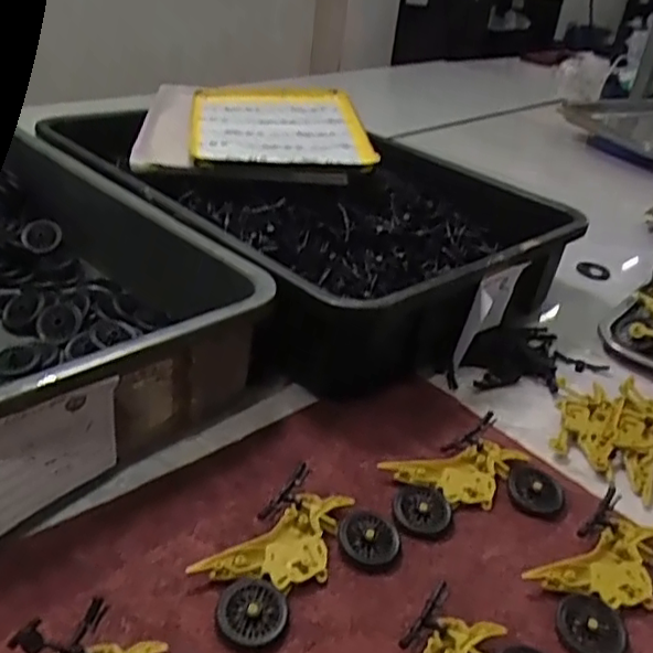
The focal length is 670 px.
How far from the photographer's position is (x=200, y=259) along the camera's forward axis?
538 millimetres

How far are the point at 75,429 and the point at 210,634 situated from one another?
0.474 ft

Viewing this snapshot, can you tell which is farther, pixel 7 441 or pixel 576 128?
pixel 576 128

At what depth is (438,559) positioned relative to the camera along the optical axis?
0.40 metres

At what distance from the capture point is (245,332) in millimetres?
475

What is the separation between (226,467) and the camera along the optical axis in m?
0.45

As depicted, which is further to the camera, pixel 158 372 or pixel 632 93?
pixel 632 93

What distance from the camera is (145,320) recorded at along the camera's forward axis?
561 mm

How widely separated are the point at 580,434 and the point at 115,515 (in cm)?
34.5

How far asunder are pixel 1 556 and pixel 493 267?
41.5 centimetres

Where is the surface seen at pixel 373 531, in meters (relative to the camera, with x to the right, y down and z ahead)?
(0.028, 0.123, 0.403)

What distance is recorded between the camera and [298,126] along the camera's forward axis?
32.61 inches

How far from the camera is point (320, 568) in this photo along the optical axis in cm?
38.2

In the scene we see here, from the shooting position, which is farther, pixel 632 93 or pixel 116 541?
pixel 632 93

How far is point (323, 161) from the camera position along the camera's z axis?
738mm

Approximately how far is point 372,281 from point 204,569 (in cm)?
38.5

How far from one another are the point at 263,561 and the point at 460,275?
267mm

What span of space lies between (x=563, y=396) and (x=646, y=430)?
0.07m

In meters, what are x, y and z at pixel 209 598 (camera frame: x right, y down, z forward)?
(-0.064, 0.149, 0.365)

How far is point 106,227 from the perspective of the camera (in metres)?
0.62

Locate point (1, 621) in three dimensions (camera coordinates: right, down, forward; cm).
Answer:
(-16.5, 15.0, 34.0)

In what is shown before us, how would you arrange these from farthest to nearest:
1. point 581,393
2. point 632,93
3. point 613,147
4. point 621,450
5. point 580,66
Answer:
point 580,66
point 632,93
point 613,147
point 581,393
point 621,450

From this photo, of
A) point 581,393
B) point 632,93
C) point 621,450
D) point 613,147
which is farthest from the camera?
point 632,93
